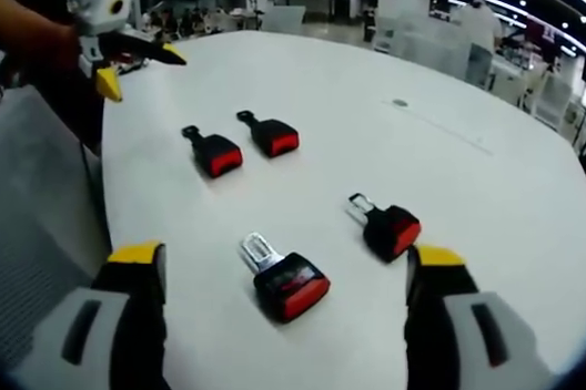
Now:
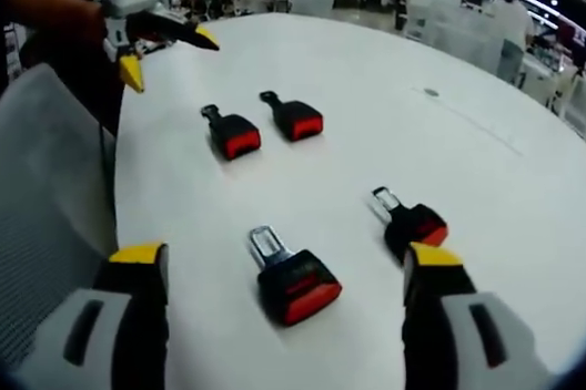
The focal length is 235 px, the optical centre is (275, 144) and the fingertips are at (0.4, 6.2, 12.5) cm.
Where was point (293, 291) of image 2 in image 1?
[287, 288]
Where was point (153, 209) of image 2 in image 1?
[146, 225]
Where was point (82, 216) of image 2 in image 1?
[67, 235]
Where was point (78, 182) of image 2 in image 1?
[62, 202]
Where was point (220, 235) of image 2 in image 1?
[212, 246]
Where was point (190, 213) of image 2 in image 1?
[182, 227]
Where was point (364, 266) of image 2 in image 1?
[348, 265]
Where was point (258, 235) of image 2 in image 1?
[248, 243]
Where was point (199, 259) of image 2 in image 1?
[195, 269]
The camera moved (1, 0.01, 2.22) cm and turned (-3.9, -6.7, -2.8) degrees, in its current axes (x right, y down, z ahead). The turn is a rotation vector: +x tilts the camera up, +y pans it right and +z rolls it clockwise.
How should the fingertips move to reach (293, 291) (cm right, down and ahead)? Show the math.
Match in image 1: (287, 288)
Lens distortion: large, but it mostly cancels out here
Without the rotation = (287, 288) rotated by (3.9, 6.7, 2.8) degrees = (307, 269)
Shift in y = 269 − 291 = -22 px
Pixels from centre = 269 − 144 = 125 px
Depth = (focal length × move down − pixels from centre × move ahead) ÷ shift = (235 × 0.01 − 125 × 2.22) ÷ (-22) = (2.35 − 277.5) ÷ (-22) = -275.15 ÷ (-22) = 12.5 cm
Right of the camera ≈ 1.1 cm
Down from the camera ≈ 9.1 cm
From the fingertips = (right, down, depth) − fingertips = (1.1, 9.1, 12.5) − (0.4, 6.2, 12.5) = (0.7, 2.9, 0.0) cm
Between the fingers? no
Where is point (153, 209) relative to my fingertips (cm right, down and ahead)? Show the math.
Match in image 1: (146, 225)
Lens distortion: too large to triangulate
Depth by eye ≈ 22.6 cm
Right of the camera ≈ -13.4 cm
Down from the camera ≈ 7.2 cm
From the fingertips = (right, down, depth) − fingertips = (-13.4, 7.2, 22.6) − (0.4, 6.2, 12.5) = (-13.8, 1.0, 10.1) cm
Between the fingers? no
